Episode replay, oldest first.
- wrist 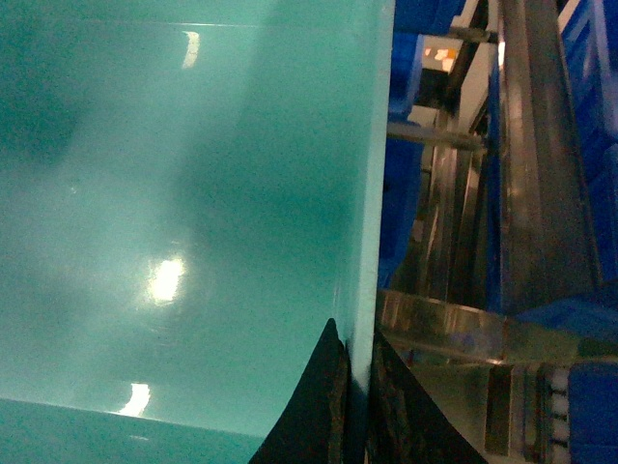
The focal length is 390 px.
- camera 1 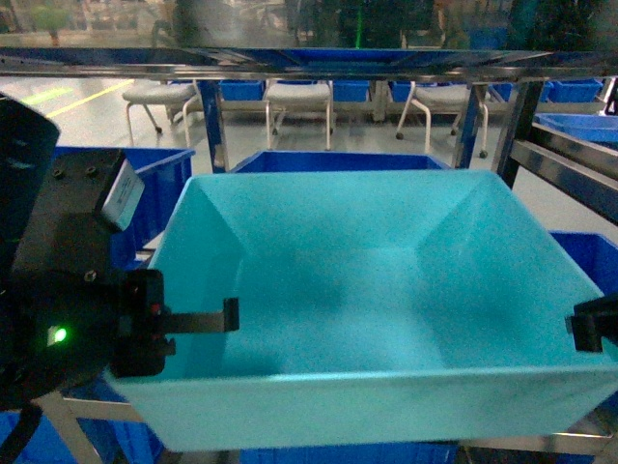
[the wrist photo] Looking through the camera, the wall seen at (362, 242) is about 3.6 inches away.
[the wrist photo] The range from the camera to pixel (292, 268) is 7.3 inches.
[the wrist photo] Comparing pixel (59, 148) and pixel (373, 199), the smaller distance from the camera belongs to pixel (373, 199).
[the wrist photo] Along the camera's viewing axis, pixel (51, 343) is 7.3 inches out.
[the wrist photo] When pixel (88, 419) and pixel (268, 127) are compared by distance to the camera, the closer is pixel (88, 419).
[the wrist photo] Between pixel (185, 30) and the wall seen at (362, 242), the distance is 8.1 inches.
